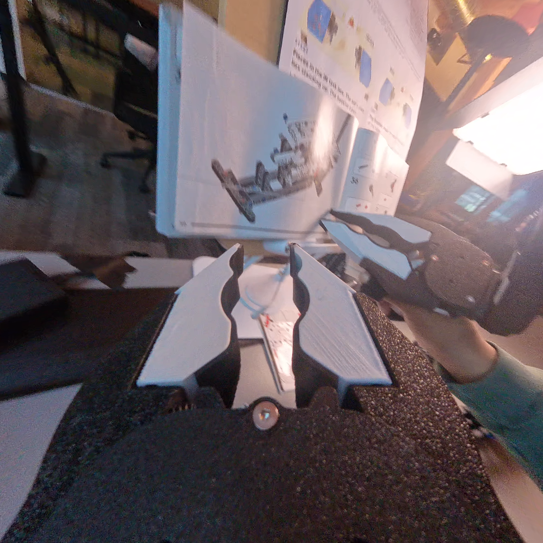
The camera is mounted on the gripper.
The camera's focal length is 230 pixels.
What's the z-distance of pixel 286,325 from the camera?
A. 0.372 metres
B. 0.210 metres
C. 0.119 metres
A
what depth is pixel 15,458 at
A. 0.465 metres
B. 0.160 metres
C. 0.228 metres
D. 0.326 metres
B
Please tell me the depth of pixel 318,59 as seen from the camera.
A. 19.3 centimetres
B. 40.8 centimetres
A
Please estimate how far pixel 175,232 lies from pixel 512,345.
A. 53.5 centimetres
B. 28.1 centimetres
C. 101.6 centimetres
C
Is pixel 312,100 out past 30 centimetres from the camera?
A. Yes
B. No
B
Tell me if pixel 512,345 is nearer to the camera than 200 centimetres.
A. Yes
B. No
A
